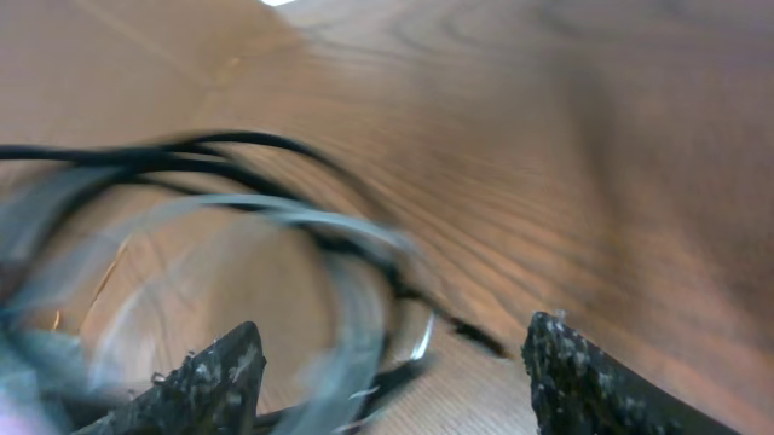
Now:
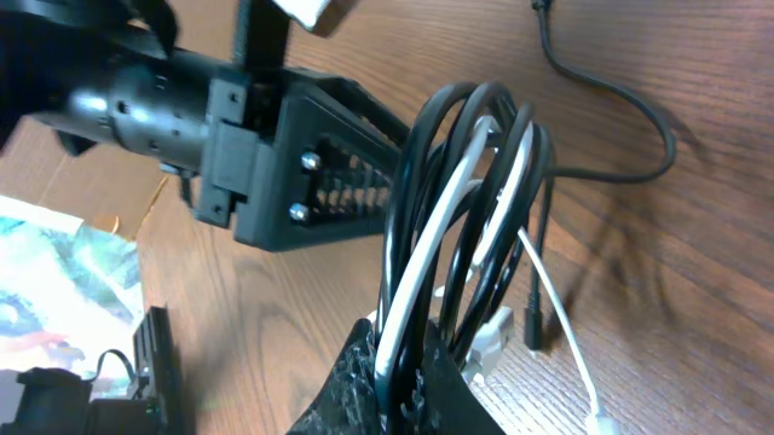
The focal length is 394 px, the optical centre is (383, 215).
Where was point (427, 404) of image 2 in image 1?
on the gripper
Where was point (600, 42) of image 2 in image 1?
[523, 131]
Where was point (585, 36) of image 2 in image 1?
[510, 125]
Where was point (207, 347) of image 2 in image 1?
out of view
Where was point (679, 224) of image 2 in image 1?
[612, 307]
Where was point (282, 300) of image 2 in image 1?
hidden
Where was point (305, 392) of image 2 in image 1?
out of view
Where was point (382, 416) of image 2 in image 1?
on the gripper
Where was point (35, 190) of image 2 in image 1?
out of view
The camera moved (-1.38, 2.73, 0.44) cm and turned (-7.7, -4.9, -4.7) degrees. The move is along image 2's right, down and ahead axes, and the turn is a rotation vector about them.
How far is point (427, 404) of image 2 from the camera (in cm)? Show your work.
In image 1: it moves with the camera, so can't triangulate
Estimated depth ≈ 6.2 cm
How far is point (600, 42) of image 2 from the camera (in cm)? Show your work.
In image 1: (523, 131)
Lens distortion: small
Without the rotation = (523, 131) rotated by (7.7, 4.9, 4.7) degrees = (578, 84)
Parallax in y = 84 - 42 = 42 px
Pixels from centre = 84 - 215 = -131 px
Depth = (focal length · move down - pixels from centre · move ahead) / parallax = (394 · 2.73 - (-131) · 0.44) / 42 = (1075.62 - (-57.64)) / 42 = 1133.26 / 42 = 27.0 cm
